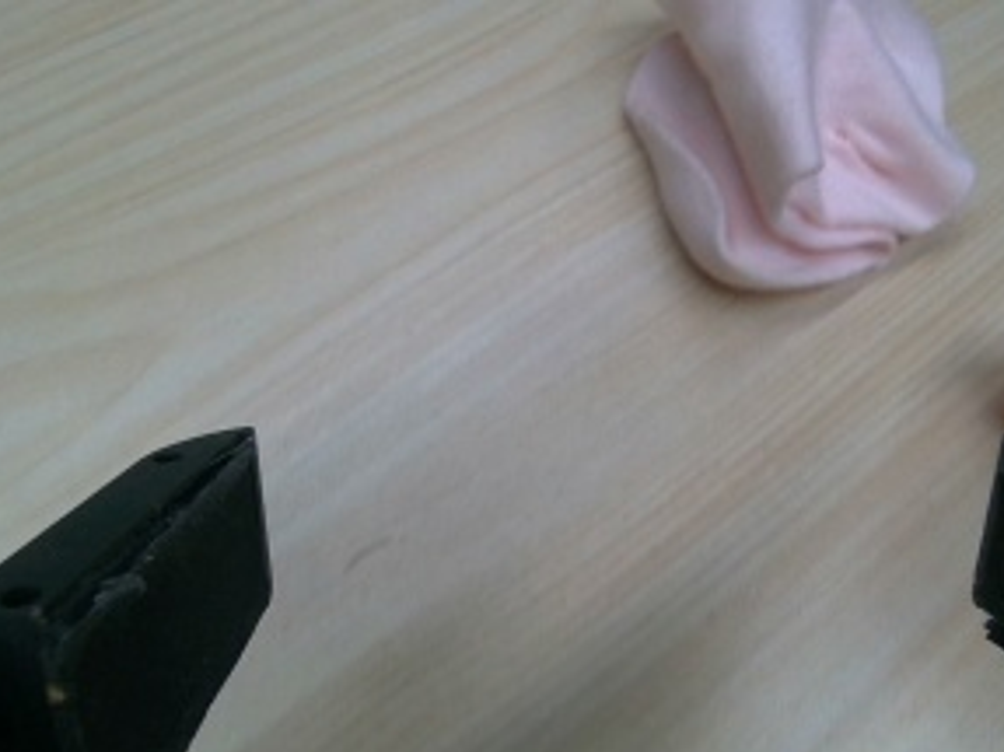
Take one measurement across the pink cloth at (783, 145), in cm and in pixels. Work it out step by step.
Physical size ≈ 6.9 cm
Opposite edges: (645, 145), (960, 145)
Size in the image = 960 − 645 = 315 px
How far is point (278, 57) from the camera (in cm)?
17.8
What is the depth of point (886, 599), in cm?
14.1
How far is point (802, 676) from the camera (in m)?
0.133
